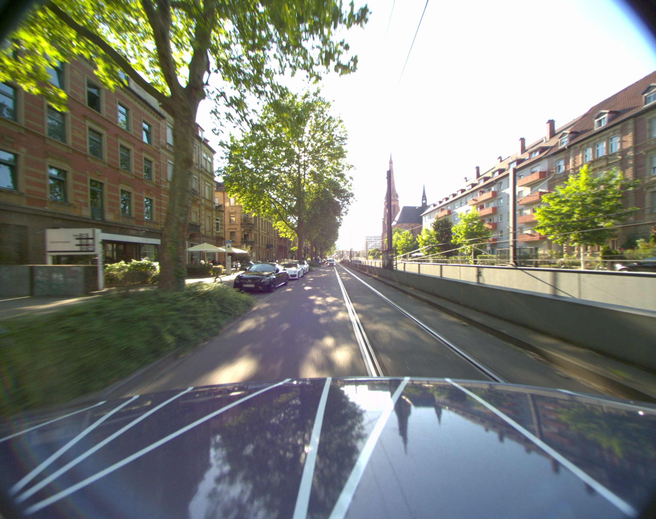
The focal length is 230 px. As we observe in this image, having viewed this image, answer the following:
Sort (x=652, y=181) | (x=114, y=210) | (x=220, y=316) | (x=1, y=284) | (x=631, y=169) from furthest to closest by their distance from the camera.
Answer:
(x=631, y=169), (x=652, y=181), (x=114, y=210), (x=1, y=284), (x=220, y=316)

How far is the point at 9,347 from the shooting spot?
2.69 meters

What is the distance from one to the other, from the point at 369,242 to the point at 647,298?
68.6 m

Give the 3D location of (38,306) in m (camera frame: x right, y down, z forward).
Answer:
(-10.42, 1.57, 8.26)

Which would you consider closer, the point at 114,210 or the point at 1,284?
the point at 1,284

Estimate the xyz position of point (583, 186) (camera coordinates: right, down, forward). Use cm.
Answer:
(2036, -604, 1844)

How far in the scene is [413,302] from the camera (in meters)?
8.42

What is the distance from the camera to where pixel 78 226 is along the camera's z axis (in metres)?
14.7

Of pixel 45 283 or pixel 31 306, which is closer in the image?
pixel 31 306

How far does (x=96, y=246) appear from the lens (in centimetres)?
994

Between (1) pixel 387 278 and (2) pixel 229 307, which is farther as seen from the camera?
(1) pixel 387 278

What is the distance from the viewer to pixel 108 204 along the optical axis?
16.7 m

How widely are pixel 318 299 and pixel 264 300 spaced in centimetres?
223

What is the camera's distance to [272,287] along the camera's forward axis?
10786mm

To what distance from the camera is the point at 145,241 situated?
63.4ft

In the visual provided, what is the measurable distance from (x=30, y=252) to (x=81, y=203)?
4.16 metres

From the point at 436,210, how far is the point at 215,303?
7118 cm

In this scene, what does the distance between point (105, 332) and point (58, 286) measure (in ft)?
32.1

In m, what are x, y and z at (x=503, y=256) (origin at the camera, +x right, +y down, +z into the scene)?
(24.65, -0.78, 32.67)

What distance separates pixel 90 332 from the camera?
3.30 metres

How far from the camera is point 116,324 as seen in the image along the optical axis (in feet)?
11.9

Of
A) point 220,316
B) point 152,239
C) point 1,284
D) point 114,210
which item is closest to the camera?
point 220,316

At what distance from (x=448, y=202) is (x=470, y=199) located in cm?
852
